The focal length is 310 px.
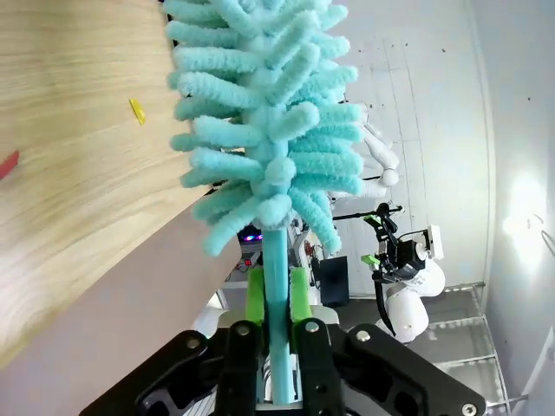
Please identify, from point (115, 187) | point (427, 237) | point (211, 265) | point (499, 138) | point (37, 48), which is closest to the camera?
point (37, 48)

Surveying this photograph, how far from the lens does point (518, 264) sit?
8.268 ft

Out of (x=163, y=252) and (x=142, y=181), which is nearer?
(x=142, y=181)

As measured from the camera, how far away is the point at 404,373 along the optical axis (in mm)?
83

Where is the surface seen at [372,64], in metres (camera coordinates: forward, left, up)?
(2.889, -0.957, 1.519)

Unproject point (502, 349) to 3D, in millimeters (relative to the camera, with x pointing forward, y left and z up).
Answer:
(2692, -2540, -1558)

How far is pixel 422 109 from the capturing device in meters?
2.931

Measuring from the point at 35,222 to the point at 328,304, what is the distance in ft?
7.500

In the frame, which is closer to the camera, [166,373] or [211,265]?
[166,373]

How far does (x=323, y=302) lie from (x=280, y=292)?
7.663ft

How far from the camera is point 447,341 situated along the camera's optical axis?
299.0 centimetres

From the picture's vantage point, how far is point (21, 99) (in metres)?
0.253

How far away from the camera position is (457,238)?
339.7cm

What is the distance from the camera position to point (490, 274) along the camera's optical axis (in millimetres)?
3218

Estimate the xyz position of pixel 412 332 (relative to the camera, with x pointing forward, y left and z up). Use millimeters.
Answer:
(697, -331, -297)

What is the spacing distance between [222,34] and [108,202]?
1.178ft

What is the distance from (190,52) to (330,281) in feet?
7.671

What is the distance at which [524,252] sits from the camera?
2.395m

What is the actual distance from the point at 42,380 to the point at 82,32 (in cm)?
53.0

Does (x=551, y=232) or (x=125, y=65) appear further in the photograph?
(x=551, y=232)

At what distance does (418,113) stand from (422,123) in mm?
112

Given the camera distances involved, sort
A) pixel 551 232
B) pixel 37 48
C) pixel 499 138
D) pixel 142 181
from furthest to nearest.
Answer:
pixel 499 138 > pixel 551 232 > pixel 142 181 > pixel 37 48

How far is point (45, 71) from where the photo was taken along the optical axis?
28.1 cm
